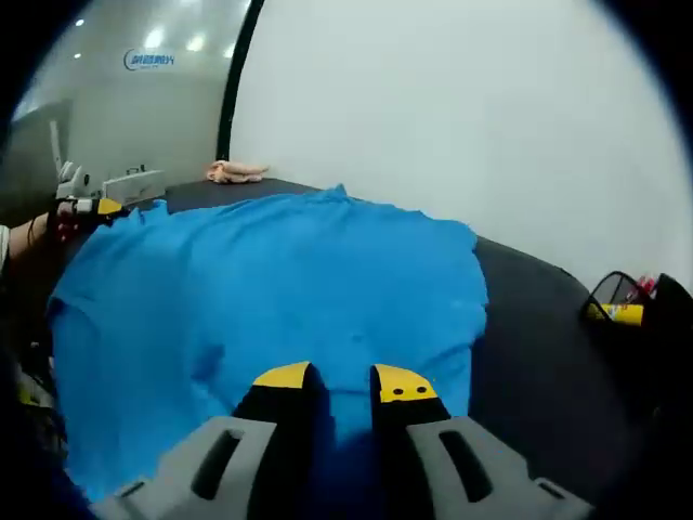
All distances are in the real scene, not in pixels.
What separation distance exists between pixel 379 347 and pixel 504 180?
1.704 ft

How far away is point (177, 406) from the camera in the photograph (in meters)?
0.08

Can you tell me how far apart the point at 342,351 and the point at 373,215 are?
35.9 cm

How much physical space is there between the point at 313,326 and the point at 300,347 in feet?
0.07

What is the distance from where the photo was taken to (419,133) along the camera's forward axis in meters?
0.50

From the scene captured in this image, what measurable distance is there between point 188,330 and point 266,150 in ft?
2.72

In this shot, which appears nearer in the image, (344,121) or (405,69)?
(405,69)

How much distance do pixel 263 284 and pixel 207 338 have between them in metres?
0.07

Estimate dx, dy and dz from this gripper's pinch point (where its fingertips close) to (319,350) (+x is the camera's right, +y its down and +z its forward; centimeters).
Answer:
(-2.7, 0.2, 0.8)

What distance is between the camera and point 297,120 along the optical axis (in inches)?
26.38

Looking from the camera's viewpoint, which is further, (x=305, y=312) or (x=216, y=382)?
(x=305, y=312)

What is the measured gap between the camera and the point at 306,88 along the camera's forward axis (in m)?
0.61

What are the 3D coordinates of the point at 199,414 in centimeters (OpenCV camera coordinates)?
(-7.6, 8.1, 8.1)

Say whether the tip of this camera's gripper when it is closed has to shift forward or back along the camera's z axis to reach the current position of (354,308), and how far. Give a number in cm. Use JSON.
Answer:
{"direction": "forward", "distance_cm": 5.2}

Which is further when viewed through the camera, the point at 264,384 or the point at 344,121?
the point at 344,121

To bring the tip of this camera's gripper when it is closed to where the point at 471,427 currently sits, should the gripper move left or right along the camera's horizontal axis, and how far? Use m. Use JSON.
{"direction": "right", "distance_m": 0.028}

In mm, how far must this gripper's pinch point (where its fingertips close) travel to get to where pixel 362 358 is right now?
10

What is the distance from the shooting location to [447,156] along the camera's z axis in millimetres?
487

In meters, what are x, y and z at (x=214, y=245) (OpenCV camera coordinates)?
(-0.150, -0.016, 0.233)

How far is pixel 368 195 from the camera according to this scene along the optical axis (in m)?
0.64

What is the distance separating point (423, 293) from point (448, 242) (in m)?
0.20

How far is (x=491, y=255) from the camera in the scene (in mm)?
373

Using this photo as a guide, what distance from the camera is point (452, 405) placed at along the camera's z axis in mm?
104

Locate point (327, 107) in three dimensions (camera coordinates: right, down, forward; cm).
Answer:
(-5.6, -47.4, 60.2)

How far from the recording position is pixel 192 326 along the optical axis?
0.13 meters

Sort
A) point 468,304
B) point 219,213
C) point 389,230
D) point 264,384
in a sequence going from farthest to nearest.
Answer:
point 389,230
point 219,213
point 468,304
point 264,384

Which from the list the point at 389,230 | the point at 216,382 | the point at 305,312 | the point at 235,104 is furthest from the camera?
the point at 235,104
